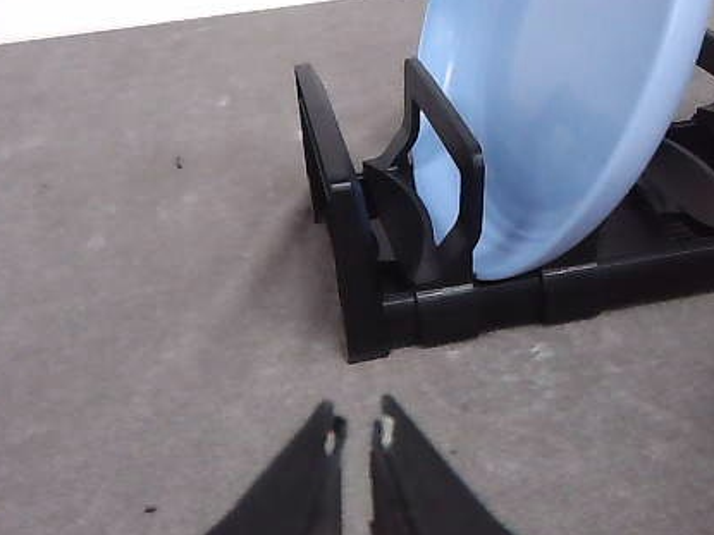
At what distance from the camera does pixel [592, 45] appear, in m? Reply in plain English. About 0.296 m.
What distance is pixel [592, 401] from the camera at, in m? Reply in plain English. About 0.278 m from the camera.
distance camera pixel [701, 214]
Report lengths in m. Reply in plain English. Pixel [701, 214] sits about 0.326 m away.
Estimate the distance that separates pixel [668, 69] and pixel [592, 401]. Report lengths in m. Reply in plain English. Roughly 0.119 m.
Give the depth of pixel [668, 69] relative to the camera. Report lengths in m. Reply in plain English. Its depth is about 0.217 m.
Is pixel [186, 455] less than 0.14 m away from where the picture was taken? True or false? false
camera to pixel [666, 510] distance pls
Report lengths in m. Reply in plain English. 0.240 m.
Looking at this photo, what's the depth of pixel [93, 55], in m? Reply in plain English. 0.628 m from the camera.
